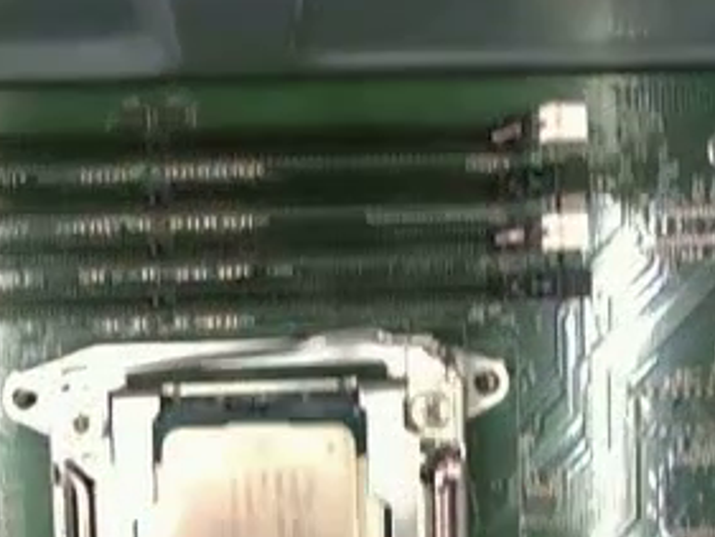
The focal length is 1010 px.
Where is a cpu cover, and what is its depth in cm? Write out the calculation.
Pixel: (136, 428)
Endpoints: (56, 532), (465, 515)
Size in pixels = √((465 − 56)² + (532 − 515)²) = 409 px
Physical size ≈ 8.2 cm
Distance from the camera = focal length × physical size / size in pixels = 1010 × 8.2 / 409 = 20.2 cm
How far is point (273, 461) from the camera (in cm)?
20.0
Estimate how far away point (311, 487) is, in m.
0.20
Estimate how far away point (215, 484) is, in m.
0.20
